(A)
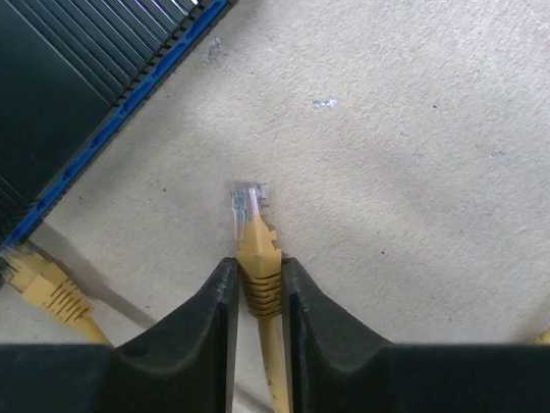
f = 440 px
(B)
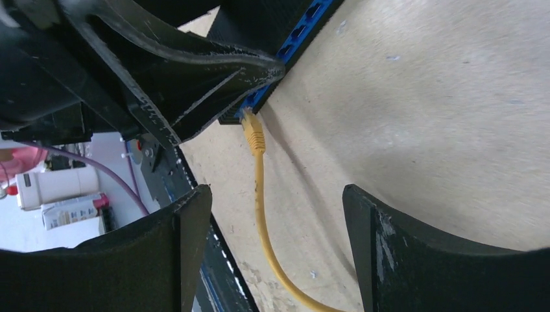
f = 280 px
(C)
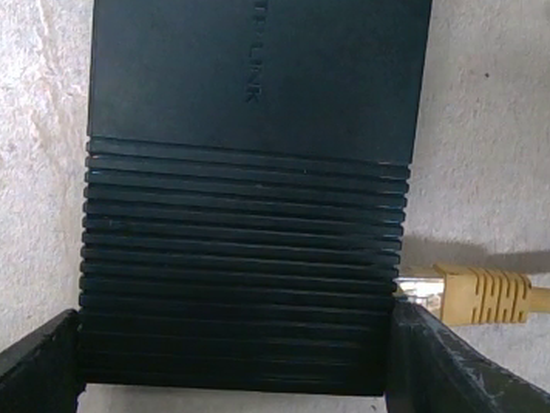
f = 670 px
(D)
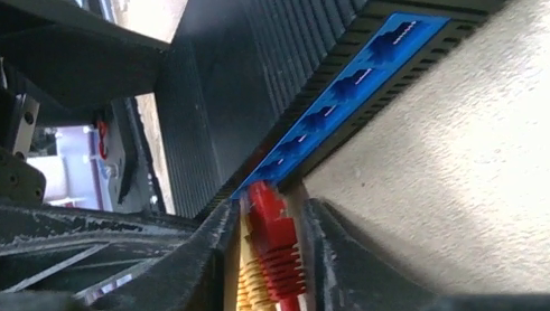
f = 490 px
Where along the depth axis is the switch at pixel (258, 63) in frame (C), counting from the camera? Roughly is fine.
13 cm
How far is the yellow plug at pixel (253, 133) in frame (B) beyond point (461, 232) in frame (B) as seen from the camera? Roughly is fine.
8 cm
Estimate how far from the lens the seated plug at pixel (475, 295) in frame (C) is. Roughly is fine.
15 cm
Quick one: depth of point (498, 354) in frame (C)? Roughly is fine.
17 cm
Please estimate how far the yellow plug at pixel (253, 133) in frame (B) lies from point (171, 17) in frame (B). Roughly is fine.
9 cm
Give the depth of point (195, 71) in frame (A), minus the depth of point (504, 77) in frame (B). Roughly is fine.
3 cm
